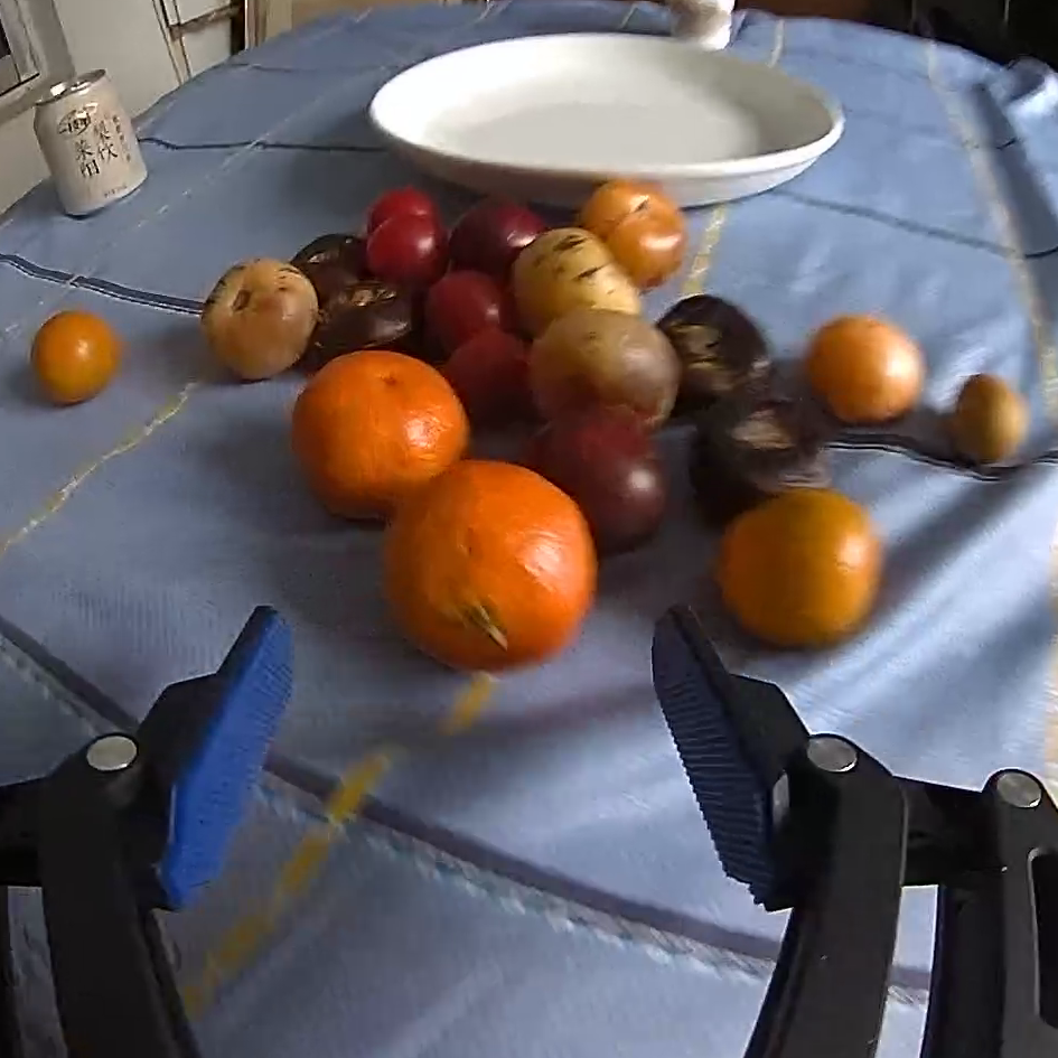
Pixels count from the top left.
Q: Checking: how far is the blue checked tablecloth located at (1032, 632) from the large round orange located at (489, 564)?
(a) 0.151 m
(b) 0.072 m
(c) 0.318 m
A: (a)
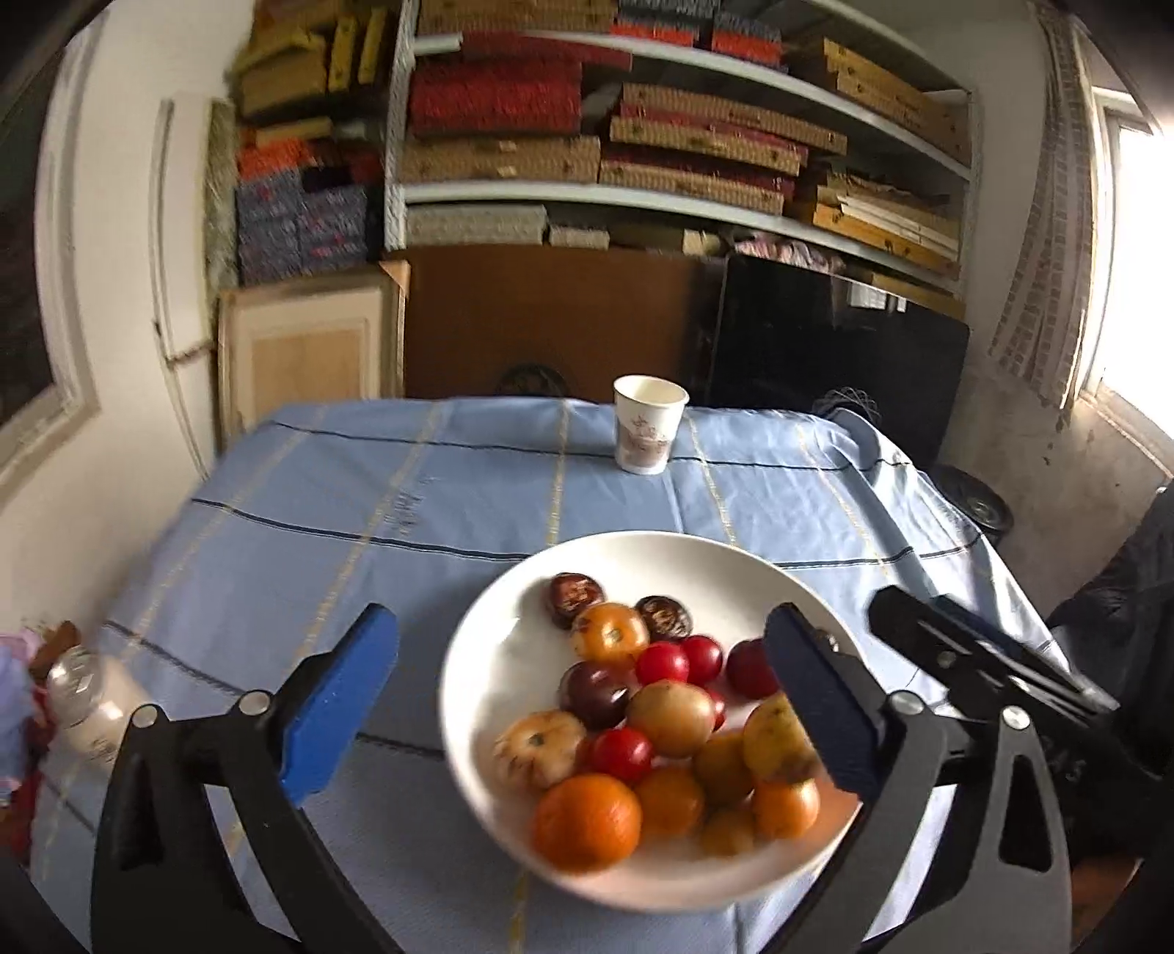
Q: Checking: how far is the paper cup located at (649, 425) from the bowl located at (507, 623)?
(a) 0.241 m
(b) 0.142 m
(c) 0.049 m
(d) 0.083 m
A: (a)
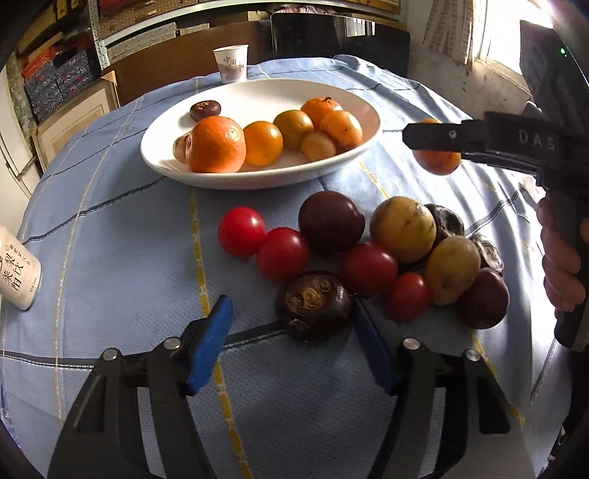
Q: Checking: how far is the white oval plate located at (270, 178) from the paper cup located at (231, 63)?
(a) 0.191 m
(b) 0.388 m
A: (b)
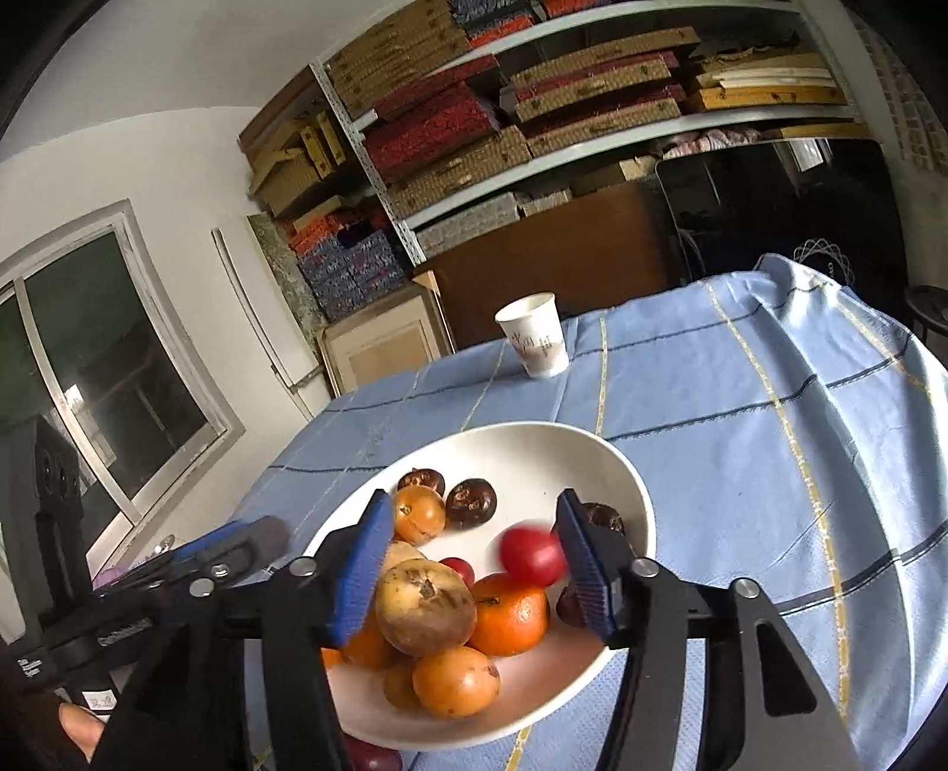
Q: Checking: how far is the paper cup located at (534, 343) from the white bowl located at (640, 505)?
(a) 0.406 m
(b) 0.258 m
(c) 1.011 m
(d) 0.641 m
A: (b)
